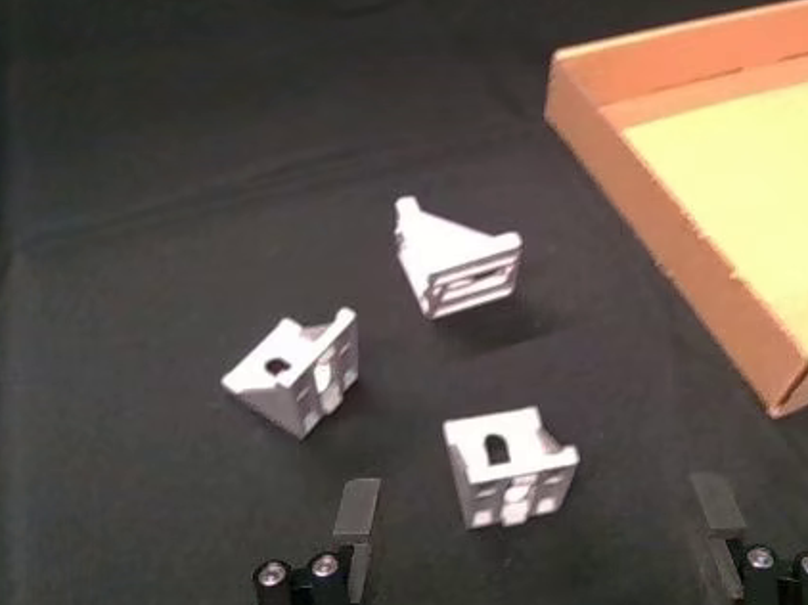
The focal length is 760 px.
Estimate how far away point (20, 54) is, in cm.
41.1
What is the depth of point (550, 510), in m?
0.263
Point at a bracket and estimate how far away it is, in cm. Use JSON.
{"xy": [299, 370], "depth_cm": 25.0}
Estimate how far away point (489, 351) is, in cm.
30.8
